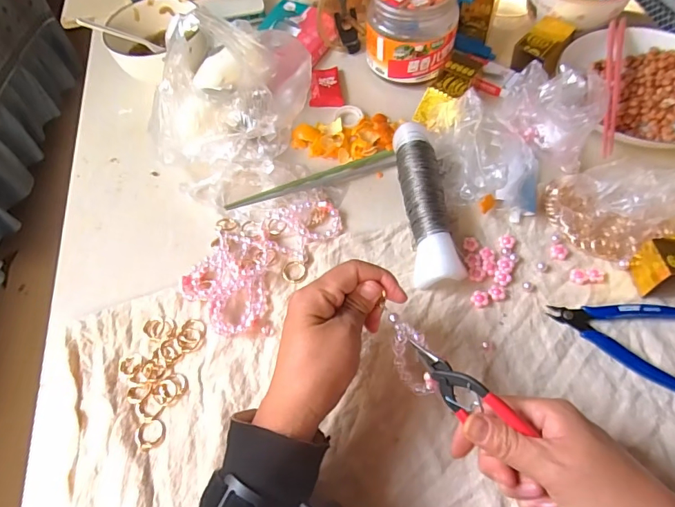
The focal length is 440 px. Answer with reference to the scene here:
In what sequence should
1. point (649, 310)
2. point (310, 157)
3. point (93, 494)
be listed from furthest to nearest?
point (310, 157)
point (649, 310)
point (93, 494)

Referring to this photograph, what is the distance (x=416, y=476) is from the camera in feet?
1.125

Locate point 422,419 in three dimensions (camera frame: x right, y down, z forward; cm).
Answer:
(7.0, 13.7, 36.4)

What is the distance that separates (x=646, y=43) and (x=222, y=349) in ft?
2.036

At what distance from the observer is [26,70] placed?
1165 mm

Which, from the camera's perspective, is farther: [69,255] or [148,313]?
[69,255]

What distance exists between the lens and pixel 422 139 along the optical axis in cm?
46.7

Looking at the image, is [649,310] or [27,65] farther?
[27,65]

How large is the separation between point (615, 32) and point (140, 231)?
612mm

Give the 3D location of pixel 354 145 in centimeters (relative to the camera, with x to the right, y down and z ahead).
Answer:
(2.0, -12.7, 51.7)

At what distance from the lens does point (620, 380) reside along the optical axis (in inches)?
14.53

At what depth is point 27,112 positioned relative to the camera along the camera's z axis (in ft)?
3.803

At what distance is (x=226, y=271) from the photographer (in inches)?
17.07

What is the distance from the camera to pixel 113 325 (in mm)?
420

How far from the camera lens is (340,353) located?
0.299 metres

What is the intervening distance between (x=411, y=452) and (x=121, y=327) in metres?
0.288

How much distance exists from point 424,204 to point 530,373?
177 mm

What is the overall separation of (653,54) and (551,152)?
0.726ft

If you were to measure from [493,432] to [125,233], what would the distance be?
1.360ft

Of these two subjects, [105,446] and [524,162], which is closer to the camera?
[105,446]

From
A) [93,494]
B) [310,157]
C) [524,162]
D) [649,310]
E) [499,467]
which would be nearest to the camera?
[499,467]

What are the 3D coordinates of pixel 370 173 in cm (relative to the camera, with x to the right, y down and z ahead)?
(3.7, -9.1, 50.1)

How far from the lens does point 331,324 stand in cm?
30.9
